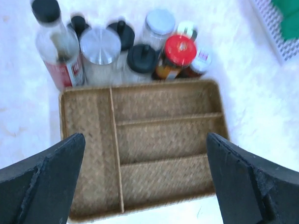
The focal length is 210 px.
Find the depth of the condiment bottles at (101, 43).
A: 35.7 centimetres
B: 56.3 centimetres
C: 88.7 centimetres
A
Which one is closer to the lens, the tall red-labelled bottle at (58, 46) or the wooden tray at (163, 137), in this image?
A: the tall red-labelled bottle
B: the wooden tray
A
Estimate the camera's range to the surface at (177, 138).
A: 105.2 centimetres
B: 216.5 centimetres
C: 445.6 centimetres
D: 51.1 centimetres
D
